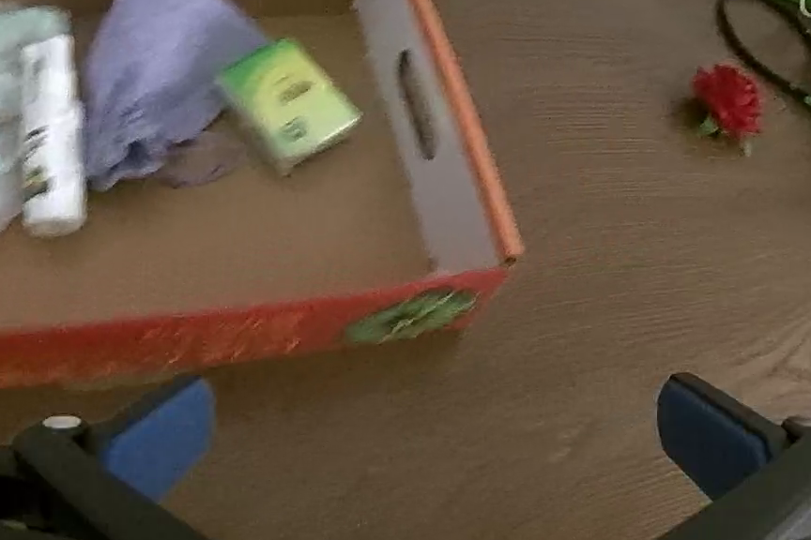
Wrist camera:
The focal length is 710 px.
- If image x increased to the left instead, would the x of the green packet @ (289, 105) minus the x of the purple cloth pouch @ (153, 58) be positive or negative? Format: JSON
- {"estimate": "negative"}
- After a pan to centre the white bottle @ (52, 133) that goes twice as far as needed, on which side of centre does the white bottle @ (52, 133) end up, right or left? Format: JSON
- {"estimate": "right"}
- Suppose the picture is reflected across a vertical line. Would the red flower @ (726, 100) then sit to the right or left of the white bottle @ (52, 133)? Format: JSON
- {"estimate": "left"}
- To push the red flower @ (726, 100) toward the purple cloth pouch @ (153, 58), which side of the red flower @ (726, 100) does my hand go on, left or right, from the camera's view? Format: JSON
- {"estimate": "right"}
